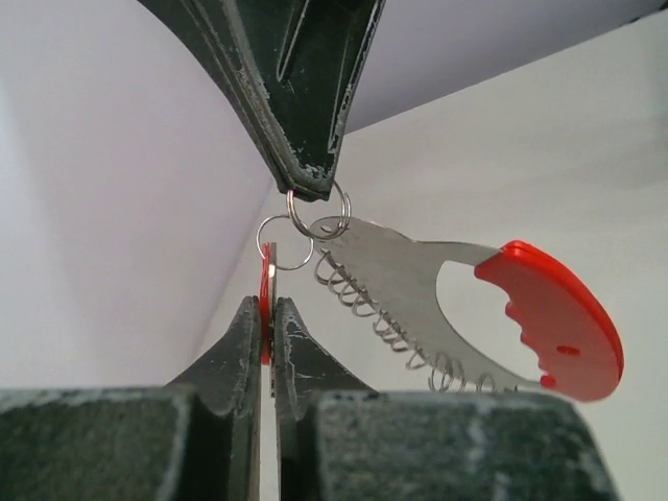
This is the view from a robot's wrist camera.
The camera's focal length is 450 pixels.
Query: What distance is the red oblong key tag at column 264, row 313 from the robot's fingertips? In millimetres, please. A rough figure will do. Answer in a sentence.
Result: Distance is 22 mm.
